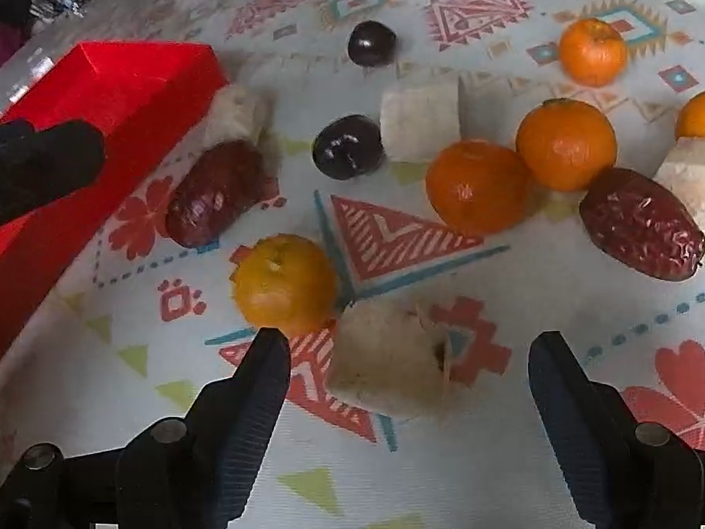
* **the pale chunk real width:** 2.7 centimetres.
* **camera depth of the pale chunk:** 10.5 centimetres.
